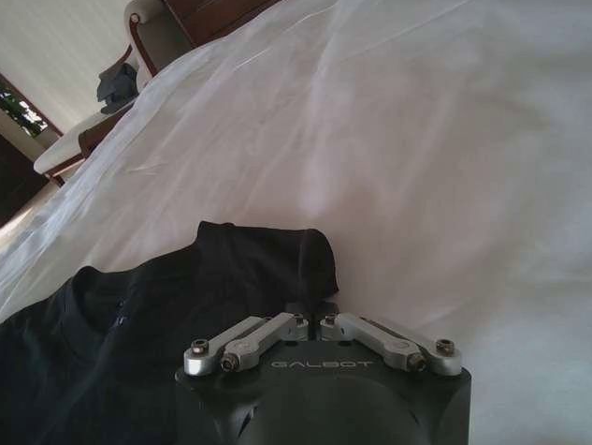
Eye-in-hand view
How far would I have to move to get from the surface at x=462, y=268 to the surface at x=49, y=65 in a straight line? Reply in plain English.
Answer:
From the surface at x=462, y=268 to the surface at x=49, y=65 it is 4.208 m.
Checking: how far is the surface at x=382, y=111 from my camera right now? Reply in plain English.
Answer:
The depth at the surface at x=382, y=111 is 0.308 m.
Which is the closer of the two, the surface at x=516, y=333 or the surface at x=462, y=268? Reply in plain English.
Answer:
Of the surface at x=516, y=333 and the surface at x=462, y=268, the one in front from the camera's view is the surface at x=516, y=333.
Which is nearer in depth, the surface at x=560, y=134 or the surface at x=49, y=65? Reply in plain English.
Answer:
Of the surface at x=560, y=134 and the surface at x=49, y=65, the camera is closer to the surface at x=560, y=134.
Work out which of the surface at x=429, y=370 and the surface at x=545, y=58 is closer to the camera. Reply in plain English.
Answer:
Comparing the surface at x=429, y=370 with the surface at x=545, y=58, the nearer to the camera is the surface at x=429, y=370.
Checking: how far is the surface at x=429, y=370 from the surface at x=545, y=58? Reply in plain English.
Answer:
The distance from the surface at x=429, y=370 to the surface at x=545, y=58 is 0.250 m.
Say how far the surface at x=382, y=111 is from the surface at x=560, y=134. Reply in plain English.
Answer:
The 3D distance between the surface at x=382, y=111 and the surface at x=560, y=134 comes to 0.134 m.
